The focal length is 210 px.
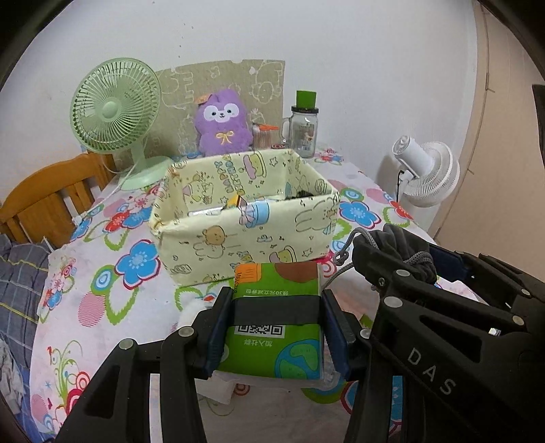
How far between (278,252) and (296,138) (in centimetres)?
39.4

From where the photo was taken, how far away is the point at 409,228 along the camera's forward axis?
12.97 inches

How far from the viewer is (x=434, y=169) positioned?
0.566 metres

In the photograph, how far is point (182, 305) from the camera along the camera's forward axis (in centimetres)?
21.6

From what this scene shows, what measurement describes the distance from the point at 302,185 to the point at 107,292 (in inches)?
12.41

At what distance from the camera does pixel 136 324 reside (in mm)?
190

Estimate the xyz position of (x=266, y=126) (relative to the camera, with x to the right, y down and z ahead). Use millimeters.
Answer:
(-22, -297, 503)

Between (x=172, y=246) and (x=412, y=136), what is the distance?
39.37 inches

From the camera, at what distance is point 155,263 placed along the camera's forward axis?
260 millimetres

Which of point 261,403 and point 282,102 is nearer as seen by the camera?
point 261,403

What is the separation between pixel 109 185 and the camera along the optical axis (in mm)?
445

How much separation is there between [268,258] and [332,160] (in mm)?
427

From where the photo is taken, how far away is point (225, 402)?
0.131 metres

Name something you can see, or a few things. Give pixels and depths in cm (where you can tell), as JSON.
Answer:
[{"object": "green desk fan", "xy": [116, 112], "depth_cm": 26.1}, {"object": "purple plush toy", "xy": [223, 123], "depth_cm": 44.9}, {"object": "green tissue pack", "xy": [272, 356], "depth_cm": 8.1}, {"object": "wooden chair", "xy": [48, 208]}, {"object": "green lid", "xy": [306, 100], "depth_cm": 44.0}, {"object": "yellow cartoon-print storage box", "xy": [245, 235], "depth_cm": 19.9}]

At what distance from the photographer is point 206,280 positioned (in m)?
0.231

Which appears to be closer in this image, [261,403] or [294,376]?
[294,376]

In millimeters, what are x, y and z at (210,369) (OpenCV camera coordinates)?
(-24, 48, 64)

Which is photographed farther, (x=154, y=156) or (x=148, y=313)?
(x=154, y=156)
